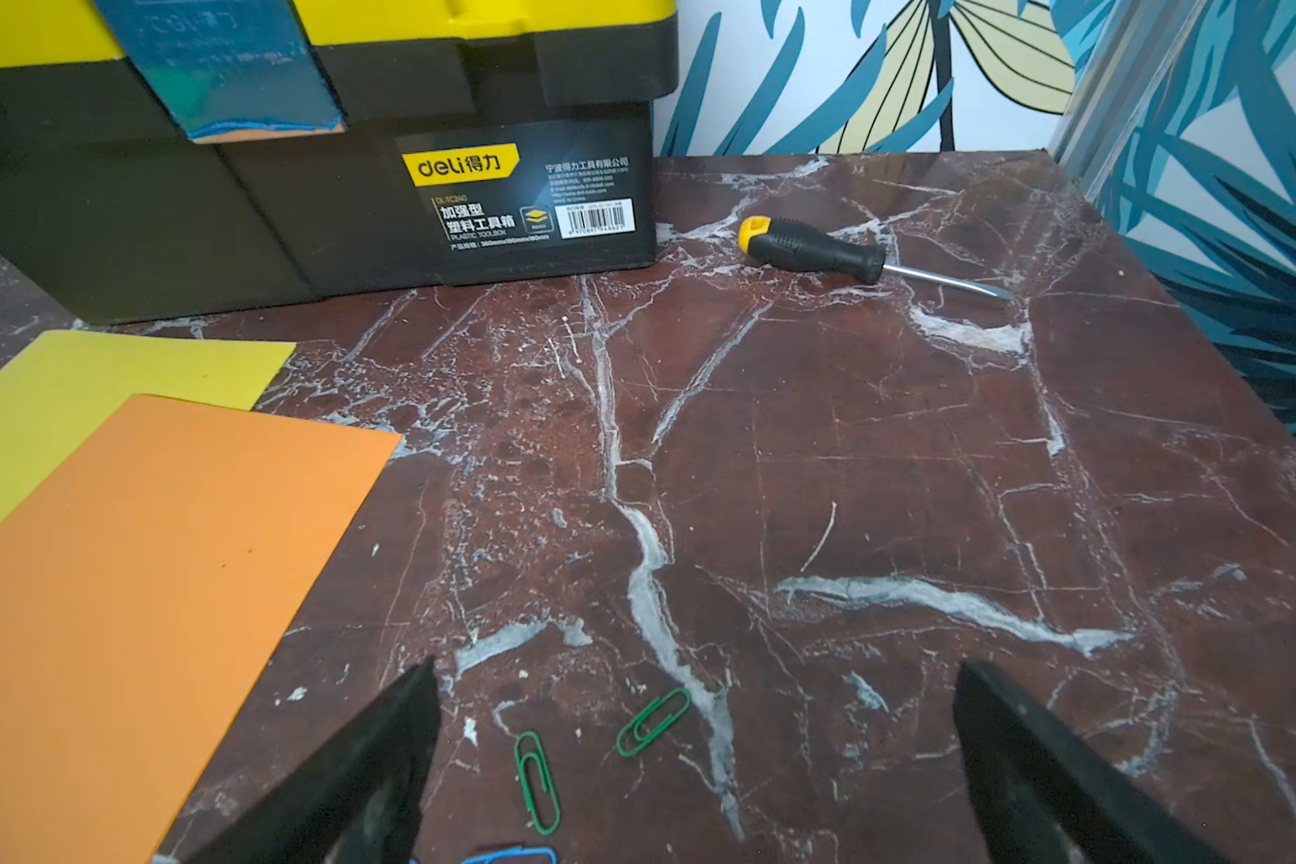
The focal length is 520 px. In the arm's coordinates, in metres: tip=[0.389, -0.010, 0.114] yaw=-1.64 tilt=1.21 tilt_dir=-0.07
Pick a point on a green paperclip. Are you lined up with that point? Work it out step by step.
Green paperclip: pixel (638, 730)
Spot straight below the gripper: (696, 787)
Error right in the picture ≈ -0.020 m
Error up in the picture ≈ 0.015 m
Picture right, in the arm's axes = (cos(yaw), sin(yaw)) = (cos(-1.64), sin(-1.64)) = (-0.069, -0.998)
Picture up, in the arm's axes = (-sin(yaw), cos(yaw)) = (0.998, -0.069)
Move = error right × picture right + error up × picture up = -0.020 × (-0.069, -0.998) + 0.015 × (0.998, -0.069) = (0.016, 0.019) m
Goal = tip + move = (0.389, -0.010) + (0.016, 0.019) = (0.405, 0.009) m
Distance to move = √(0.016² + 0.019²) = 0.025 m
Lined up (within 0.02 m)? 0.025 ≥ 0.02, so no
